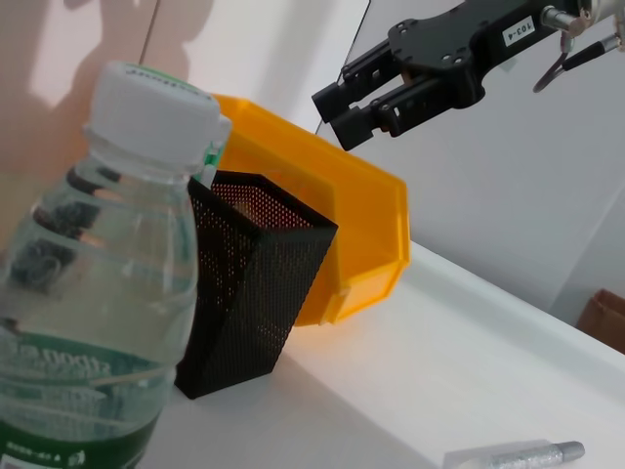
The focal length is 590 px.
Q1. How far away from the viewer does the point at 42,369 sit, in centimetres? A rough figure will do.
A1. 15 cm

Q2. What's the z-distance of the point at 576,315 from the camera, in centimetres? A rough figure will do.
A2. 276 cm

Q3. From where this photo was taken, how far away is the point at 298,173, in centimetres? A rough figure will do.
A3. 39 cm

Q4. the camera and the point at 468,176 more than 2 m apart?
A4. No

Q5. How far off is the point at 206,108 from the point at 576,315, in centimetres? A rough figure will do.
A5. 293 cm

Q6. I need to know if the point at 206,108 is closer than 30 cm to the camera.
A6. Yes

